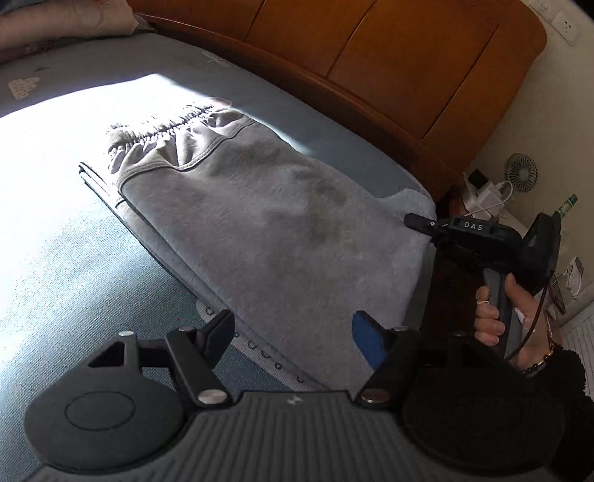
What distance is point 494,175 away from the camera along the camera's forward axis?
0.568m

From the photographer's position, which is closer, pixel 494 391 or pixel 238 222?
pixel 494 391

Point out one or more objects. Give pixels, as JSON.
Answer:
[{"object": "bed", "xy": [56, 122]}]

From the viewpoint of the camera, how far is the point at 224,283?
0.191 metres

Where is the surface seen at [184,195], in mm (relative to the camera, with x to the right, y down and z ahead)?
(-89, -45, 210)

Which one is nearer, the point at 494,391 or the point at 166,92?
the point at 494,391

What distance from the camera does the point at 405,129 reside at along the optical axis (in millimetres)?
517

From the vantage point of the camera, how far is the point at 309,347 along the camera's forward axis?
0.194 m

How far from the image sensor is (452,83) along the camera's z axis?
0.430 meters

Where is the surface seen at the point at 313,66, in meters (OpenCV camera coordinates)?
(0.043, -0.420, 0.529)

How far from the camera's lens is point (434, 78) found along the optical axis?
0.441 metres

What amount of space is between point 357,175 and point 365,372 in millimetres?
308

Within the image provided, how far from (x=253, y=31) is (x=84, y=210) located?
0.625m

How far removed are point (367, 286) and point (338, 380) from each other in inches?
3.69

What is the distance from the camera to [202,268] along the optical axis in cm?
19.0

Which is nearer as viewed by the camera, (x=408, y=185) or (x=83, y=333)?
(x=83, y=333)

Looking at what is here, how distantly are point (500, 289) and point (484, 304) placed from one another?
27 mm

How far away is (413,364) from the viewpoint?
7.5 centimetres
